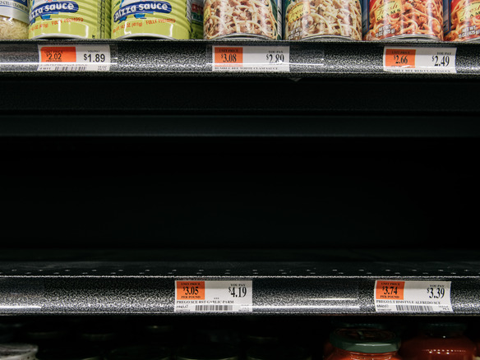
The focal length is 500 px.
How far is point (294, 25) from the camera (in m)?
0.502
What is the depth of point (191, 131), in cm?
63.9
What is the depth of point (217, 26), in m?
0.483
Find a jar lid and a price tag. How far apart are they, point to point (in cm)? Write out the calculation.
Jar lid: at (365, 340), depth ≈ 49.2 cm
Price tag: at (413, 296), depth ≈ 47.5 cm
Difference across the image ≈ 6.2 cm
Depth difference = 49.2 - 47.5 = 1.7 cm
Total distance = √(difference across the image² + depth difference²) = √(6.2² + 1.7²) = 6.4 cm
